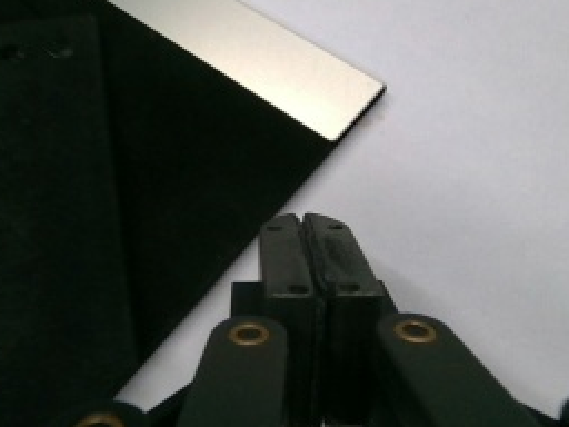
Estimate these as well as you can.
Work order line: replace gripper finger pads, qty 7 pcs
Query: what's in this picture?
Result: A closed black two-finger gripper pointing at the edge of a flat black object with a shiny silvery strip, all over a plain white surface.
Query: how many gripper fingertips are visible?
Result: There are two fingertips, pressed together.
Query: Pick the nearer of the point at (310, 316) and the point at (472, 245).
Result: The point at (310, 316).
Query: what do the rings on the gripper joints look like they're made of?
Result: Brass or a similar metal
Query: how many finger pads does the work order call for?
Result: 7 pcs
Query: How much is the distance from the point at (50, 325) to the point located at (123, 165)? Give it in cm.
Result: 5.2 cm.
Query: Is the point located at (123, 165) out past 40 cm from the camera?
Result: No.
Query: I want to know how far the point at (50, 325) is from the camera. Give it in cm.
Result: 12.6 cm.
